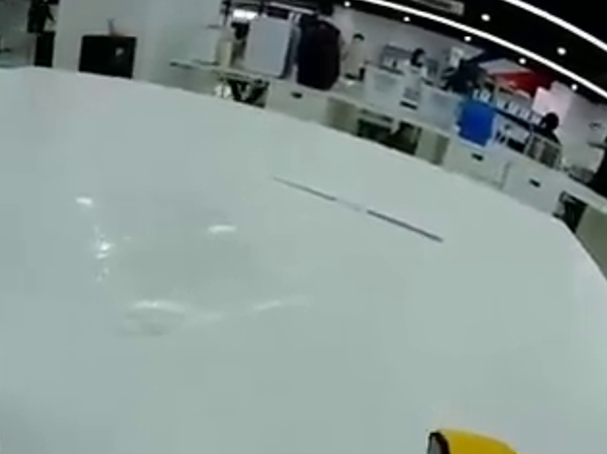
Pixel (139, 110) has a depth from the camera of 0.904 m.
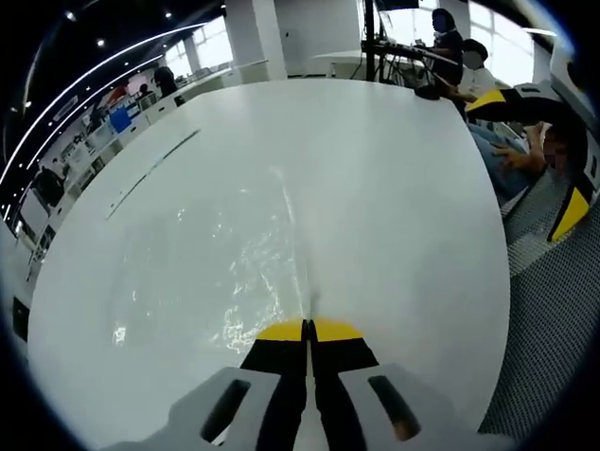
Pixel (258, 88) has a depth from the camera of 0.596 m.
